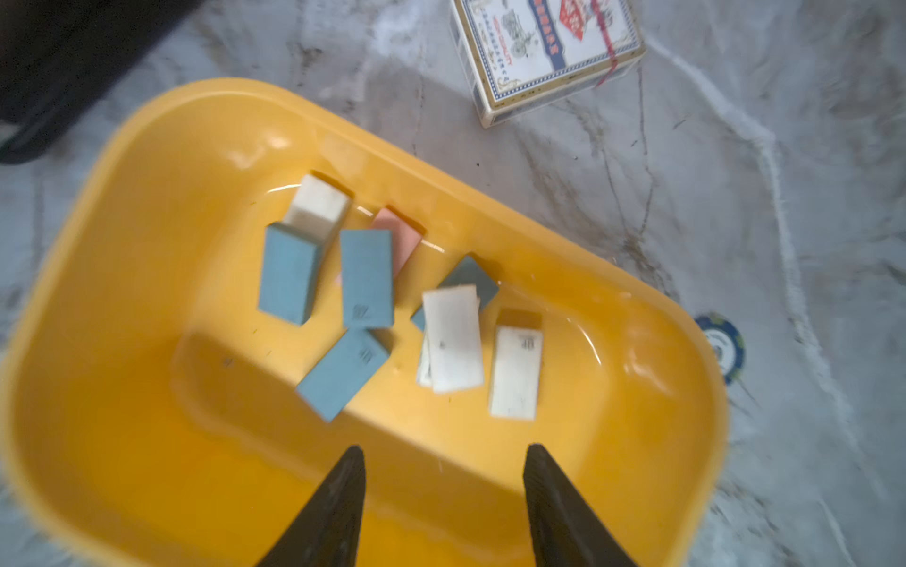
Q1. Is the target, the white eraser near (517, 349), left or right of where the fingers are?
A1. It's right for the white eraser near (517, 349).

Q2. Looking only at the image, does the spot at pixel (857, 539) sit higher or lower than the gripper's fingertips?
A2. In the image, the spot at pixel (857, 539) appears lower than the gripper's fingertips.

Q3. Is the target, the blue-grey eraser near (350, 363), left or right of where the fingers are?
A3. It's left for the blue-grey eraser near (350, 363).

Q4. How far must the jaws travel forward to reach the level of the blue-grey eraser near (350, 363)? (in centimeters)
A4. Approx. 6.4 centimeters.

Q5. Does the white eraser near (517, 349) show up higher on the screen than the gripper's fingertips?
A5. Yes.

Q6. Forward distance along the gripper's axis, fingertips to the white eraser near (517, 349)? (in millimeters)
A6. Close to 72 millimeters.

